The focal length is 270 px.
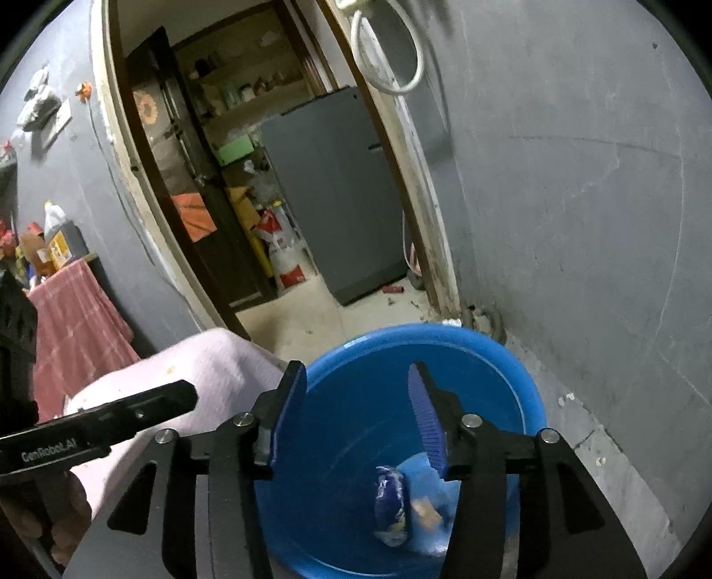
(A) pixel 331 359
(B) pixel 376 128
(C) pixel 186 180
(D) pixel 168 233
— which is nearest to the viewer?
(A) pixel 331 359

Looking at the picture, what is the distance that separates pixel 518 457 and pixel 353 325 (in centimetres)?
105.1

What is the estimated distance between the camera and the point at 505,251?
2.053 ft

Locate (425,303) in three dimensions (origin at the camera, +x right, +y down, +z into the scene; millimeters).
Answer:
(280, 27, 1048)

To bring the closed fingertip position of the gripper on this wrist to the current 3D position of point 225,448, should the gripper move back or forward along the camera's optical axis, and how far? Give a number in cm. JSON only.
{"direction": "back", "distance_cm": 6.8}

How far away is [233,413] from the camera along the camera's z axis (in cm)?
22.9

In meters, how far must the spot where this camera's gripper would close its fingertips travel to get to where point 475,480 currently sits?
0.08

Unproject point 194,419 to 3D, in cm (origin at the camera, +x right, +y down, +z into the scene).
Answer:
(-13.3, 10.2, 18.5)

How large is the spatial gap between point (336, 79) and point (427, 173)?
4.125 ft

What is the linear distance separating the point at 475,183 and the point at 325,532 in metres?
0.78

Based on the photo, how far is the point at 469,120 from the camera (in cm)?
49.7

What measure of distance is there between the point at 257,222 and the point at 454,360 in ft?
5.00

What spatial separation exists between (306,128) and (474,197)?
0.65m

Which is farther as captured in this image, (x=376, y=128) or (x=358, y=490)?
(x=376, y=128)

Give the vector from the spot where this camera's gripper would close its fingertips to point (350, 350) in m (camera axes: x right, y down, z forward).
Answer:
(-0.004, 0.026, 0.189)

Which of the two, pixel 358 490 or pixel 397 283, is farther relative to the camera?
pixel 397 283

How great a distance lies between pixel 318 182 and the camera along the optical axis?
0.97 metres

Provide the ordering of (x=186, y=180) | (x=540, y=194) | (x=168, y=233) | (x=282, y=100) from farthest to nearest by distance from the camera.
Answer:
(x=282, y=100) > (x=186, y=180) > (x=168, y=233) > (x=540, y=194)

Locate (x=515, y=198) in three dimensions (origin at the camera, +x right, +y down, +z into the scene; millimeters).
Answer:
(355, -216, 498)

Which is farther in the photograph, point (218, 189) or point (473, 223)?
point (218, 189)

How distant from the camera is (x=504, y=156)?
45.7 centimetres

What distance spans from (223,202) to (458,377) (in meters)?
1.48

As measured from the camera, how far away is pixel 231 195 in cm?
140.4

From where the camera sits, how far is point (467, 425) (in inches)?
2.89

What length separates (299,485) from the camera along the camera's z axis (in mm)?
256

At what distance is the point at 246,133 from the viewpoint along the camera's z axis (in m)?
1.55

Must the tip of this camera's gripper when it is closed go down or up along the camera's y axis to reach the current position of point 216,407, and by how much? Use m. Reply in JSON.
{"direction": "down", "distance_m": 0.064}
